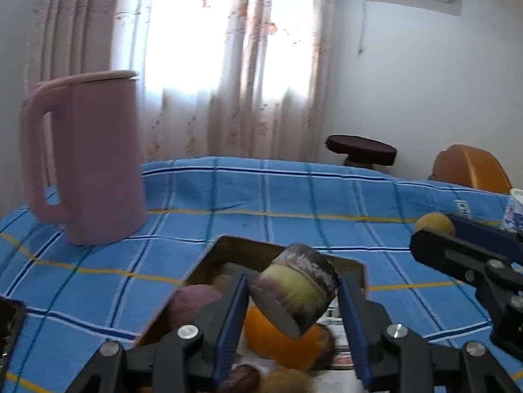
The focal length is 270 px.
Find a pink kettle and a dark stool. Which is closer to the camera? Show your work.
Pink kettle: at (94, 111), depth ≈ 23.2 cm
Dark stool: at (365, 153), depth ≈ 203.5 cm
Comparison: 23.2 < 203.5
Answer: pink kettle
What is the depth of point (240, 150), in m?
1.49
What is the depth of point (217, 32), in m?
1.09
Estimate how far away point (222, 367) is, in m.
0.07
